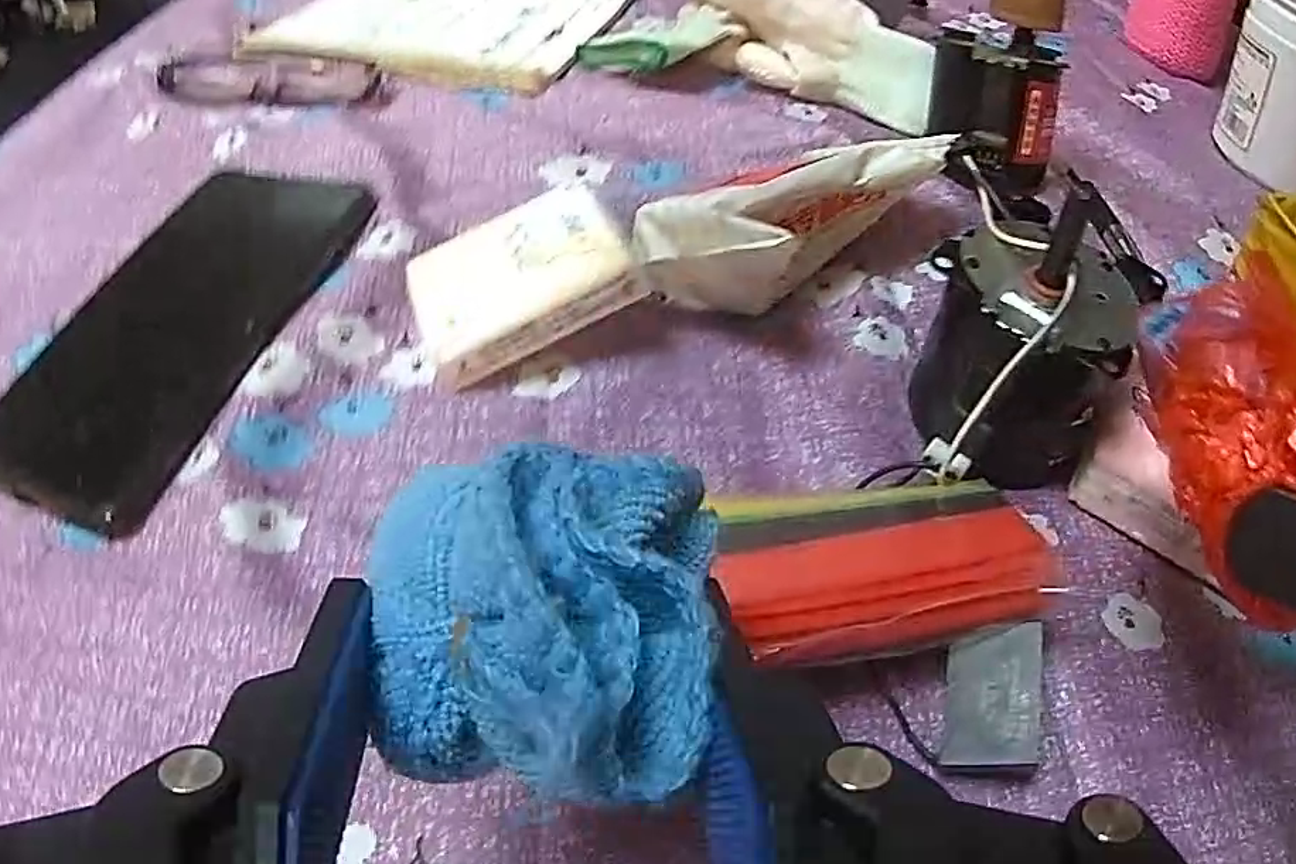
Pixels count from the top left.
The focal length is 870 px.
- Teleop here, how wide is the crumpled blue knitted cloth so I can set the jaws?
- The crumpled blue knitted cloth: about 4.2cm.
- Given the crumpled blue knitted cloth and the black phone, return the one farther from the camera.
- The black phone lies farther out.
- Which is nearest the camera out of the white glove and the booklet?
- The white glove is closer.
